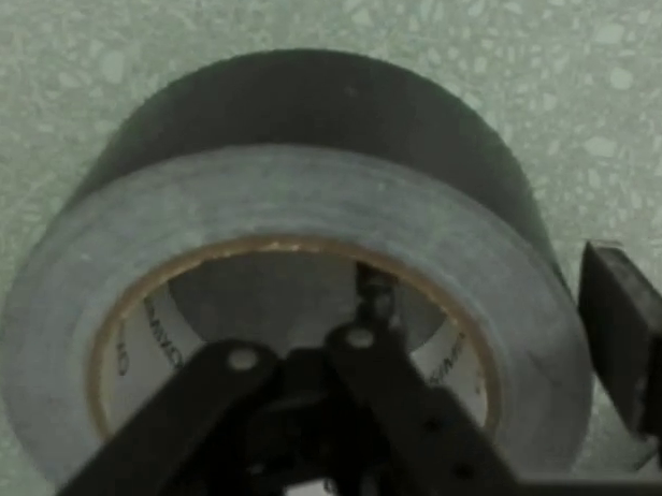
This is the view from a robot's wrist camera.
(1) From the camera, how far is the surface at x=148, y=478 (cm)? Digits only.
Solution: 9.6
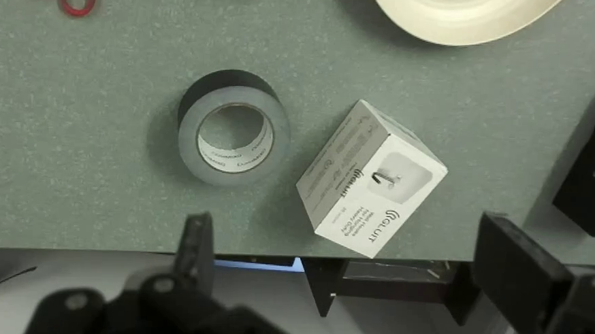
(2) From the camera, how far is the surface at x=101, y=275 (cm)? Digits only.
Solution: 86.6
